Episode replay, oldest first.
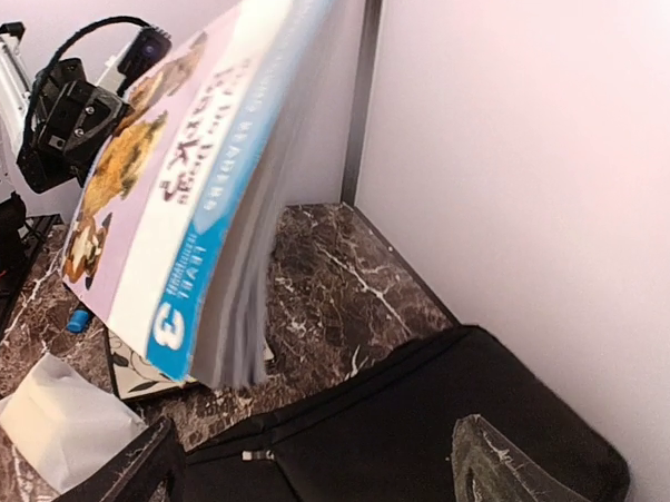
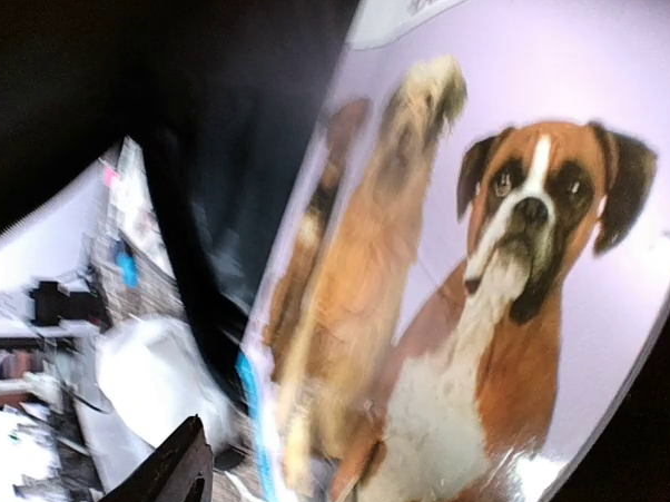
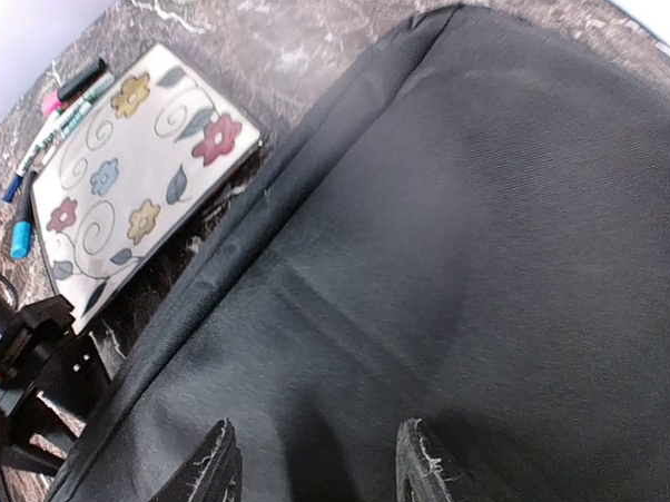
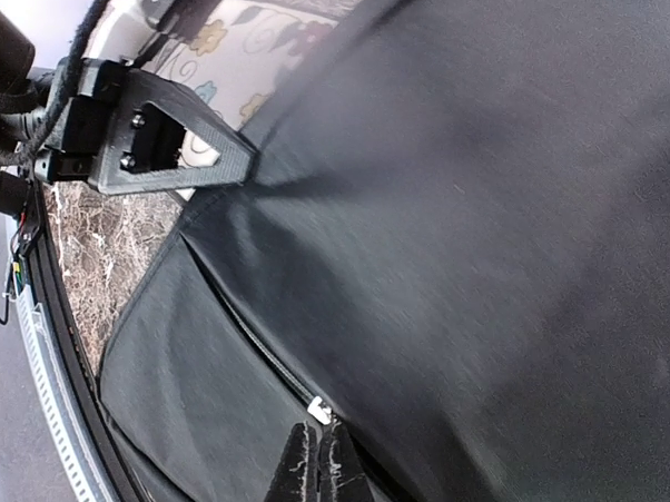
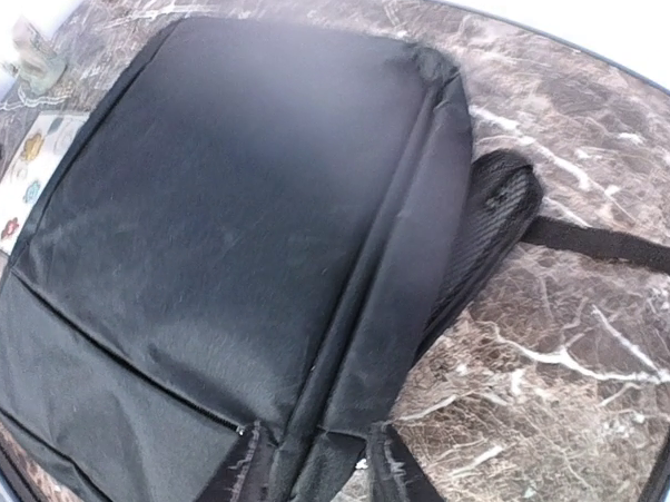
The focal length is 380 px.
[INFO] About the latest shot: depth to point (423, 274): 0.220 m
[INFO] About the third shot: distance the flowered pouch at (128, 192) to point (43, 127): 0.254 m
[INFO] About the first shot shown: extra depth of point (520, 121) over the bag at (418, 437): 0.128 m
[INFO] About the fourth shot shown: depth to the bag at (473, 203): 0.129 m
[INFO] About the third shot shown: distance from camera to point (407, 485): 0.089 m
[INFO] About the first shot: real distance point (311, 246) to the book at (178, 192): 0.634 m
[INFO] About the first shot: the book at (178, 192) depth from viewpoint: 0.111 m
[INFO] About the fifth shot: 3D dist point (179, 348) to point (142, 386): 0.033 m
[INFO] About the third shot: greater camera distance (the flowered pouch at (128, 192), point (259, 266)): the flowered pouch at (128, 192)
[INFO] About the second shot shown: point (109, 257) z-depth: 0.551 m
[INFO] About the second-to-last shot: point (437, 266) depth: 0.128 m
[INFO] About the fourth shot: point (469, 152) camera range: 0.135 m
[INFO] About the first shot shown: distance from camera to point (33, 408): 0.275 m
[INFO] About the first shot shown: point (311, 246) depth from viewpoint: 0.745 m
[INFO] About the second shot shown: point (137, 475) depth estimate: 0.062 m
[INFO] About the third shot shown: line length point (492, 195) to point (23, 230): 0.421 m
